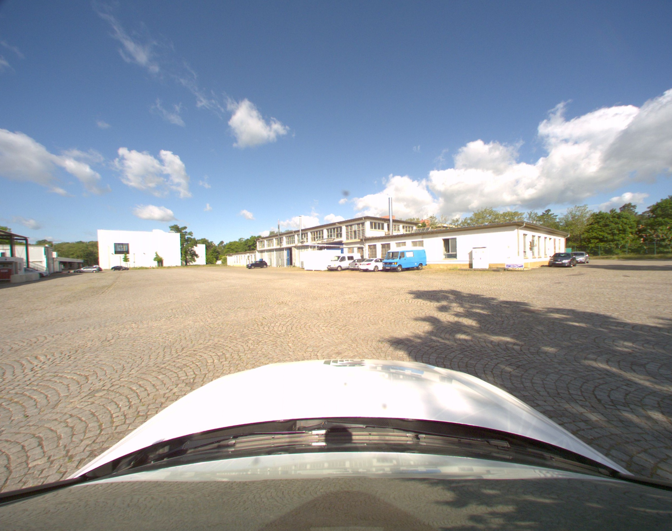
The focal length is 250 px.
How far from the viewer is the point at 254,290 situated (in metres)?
12.7

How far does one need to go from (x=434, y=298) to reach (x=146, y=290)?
1576 cm

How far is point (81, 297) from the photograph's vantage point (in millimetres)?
13262

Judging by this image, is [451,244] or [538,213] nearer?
[451,244]

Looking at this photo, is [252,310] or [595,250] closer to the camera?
[252,310]

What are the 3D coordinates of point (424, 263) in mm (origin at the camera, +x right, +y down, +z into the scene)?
(8907, -20, 26692)

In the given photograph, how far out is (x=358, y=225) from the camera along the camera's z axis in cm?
3805

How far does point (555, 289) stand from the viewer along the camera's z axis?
36.0 ft

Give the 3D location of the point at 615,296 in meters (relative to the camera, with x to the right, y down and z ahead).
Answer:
(9.53, 1.10, 8.74)

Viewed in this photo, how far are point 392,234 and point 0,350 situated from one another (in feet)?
121

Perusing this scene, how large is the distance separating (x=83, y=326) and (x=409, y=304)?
8.91 metres

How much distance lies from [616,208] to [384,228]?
54.1m

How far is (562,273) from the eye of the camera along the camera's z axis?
1765 centimetres

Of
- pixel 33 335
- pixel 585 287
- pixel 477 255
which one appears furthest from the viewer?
pixel 477 255

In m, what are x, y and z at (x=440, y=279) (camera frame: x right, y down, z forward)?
(6.41, 1.00, 16.13)

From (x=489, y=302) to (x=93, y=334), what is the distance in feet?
36.3

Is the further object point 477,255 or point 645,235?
point 645,235

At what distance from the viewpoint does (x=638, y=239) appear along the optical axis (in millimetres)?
49735

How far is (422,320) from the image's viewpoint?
21.1 feet

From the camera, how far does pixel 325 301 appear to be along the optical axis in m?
9.18

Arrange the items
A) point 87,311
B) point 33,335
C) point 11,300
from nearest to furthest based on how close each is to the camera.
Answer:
point 33,335 → point 87,311 → point 11,300

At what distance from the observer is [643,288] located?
10021 millimetres

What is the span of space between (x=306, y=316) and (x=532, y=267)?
2559 centimetres
